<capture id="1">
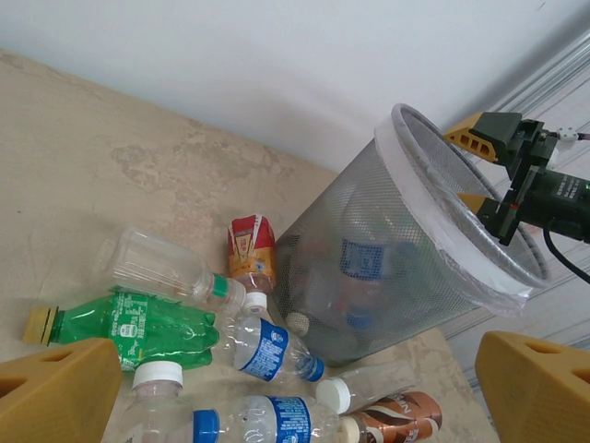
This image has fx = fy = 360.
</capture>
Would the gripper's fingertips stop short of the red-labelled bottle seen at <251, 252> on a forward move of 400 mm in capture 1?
no
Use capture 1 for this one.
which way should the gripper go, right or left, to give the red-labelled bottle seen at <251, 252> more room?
right
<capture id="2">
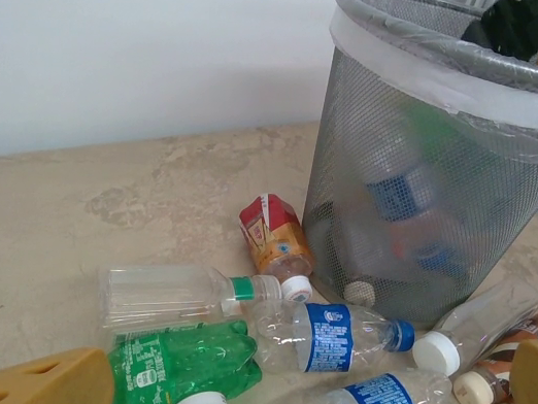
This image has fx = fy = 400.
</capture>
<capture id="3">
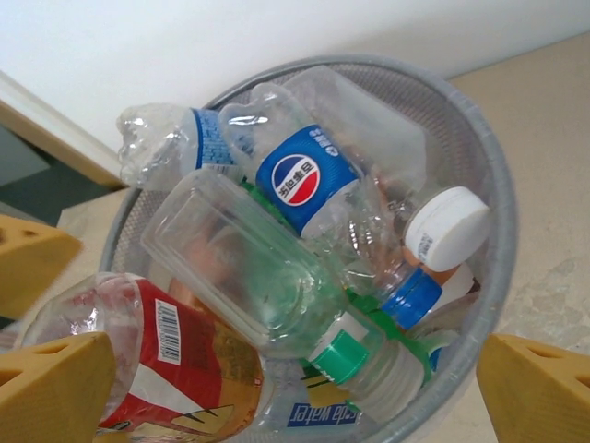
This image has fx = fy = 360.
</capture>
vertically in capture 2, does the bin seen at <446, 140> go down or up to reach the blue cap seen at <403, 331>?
down
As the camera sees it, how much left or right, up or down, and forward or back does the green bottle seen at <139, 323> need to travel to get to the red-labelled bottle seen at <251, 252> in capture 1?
right by 86 mm / up by 52 mm / forward by 133 mm
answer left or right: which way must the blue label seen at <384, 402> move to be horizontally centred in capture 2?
left
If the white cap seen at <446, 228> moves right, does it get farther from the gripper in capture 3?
yes
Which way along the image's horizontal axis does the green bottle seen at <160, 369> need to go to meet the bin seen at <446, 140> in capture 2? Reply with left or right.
right
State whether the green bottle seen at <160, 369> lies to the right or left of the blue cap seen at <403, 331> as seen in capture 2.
left
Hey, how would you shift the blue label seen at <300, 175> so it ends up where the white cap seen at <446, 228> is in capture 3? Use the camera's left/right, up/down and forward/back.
right by 66 mm / down by 26 mm / back by 20 mm
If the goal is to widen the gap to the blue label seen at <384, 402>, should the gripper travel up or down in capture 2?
up
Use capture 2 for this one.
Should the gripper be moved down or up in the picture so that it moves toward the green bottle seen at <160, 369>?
down
